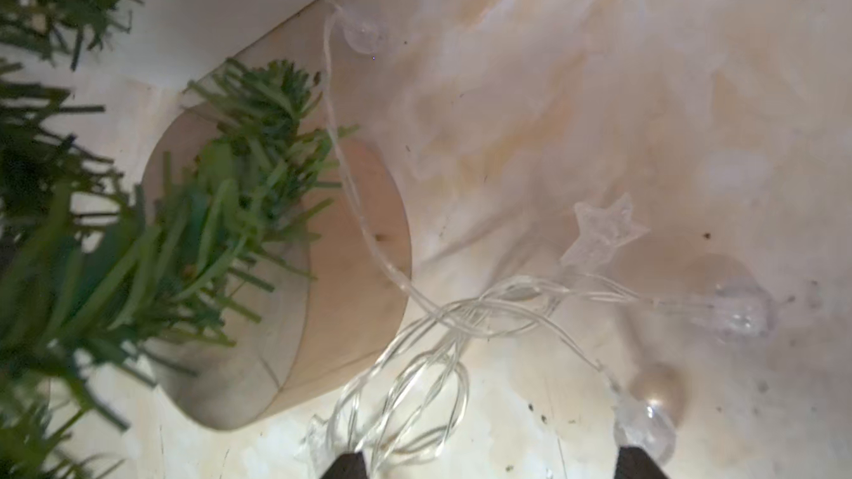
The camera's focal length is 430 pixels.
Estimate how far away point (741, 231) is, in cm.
12.0
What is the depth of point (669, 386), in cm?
12.8
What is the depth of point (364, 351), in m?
0.17
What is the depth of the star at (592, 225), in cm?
13.4
